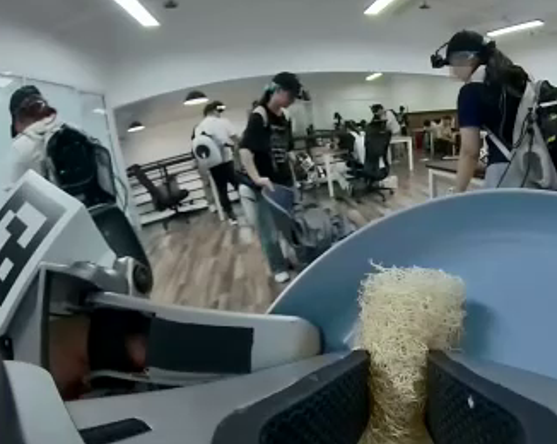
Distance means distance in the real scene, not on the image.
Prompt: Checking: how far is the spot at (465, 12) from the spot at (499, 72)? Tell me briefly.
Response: Approximately 5.22 metres.

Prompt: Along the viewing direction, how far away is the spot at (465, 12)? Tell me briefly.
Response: Close to 3.38 metres.

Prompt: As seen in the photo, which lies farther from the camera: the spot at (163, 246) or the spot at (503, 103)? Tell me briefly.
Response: The spot at (163, 246) is farther.

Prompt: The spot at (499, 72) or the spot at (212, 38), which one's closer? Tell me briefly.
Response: That would be the spot at (499, 72).

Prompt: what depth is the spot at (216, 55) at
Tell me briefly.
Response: 4.31 metres, roughly.

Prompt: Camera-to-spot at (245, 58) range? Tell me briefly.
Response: 4.35 metres.

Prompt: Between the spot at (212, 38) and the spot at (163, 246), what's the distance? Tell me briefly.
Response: The distance is about 3.37 metres.

